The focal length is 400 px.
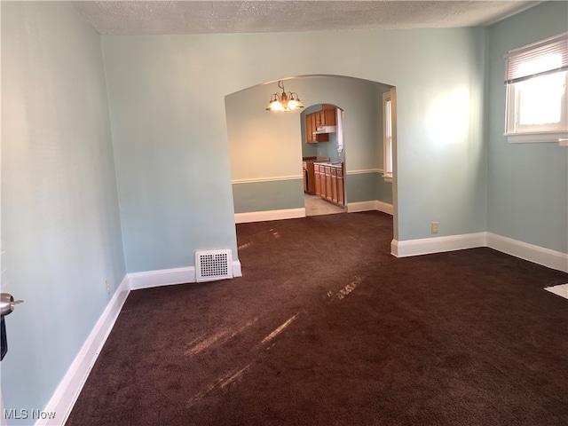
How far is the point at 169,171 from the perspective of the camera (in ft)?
12.9

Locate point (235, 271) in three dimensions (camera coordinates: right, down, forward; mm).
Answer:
(-507, 609, 4184)

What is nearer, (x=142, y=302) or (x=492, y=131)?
(x=142, y=302)

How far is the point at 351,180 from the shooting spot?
25.1ft

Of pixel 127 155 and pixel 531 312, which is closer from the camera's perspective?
pixel 531 312

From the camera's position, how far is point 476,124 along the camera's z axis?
175 inches

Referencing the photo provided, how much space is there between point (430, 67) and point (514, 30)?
82cm

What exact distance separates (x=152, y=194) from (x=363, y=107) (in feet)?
15.7

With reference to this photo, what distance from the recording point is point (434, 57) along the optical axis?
424 cm

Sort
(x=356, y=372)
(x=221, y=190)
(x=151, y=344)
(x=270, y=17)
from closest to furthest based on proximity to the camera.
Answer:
(x=356, y=372) < (x=151, y=344) < (x=270, y=17) < (x=221, y=190)

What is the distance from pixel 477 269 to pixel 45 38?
4017mm

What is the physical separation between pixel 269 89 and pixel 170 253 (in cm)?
405

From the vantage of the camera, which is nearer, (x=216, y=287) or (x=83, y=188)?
(x=83, y=188)

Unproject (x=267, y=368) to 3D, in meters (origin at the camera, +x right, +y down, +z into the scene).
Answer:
(-0.10, 0.95, 2.43)

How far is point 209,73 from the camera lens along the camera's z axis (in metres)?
3.85

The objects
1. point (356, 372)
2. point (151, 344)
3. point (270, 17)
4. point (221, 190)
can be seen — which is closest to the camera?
point (356, 372)

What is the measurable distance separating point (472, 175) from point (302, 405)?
139 inches

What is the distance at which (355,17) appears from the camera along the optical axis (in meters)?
3.60

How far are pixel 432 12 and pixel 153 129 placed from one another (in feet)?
9.18

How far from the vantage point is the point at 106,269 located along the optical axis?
318 centimetres

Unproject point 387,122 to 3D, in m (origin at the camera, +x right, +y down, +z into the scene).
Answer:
(1.85, -1.63, 7.14)

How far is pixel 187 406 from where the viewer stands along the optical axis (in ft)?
6.95

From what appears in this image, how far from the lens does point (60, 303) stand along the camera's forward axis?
7.09 feet
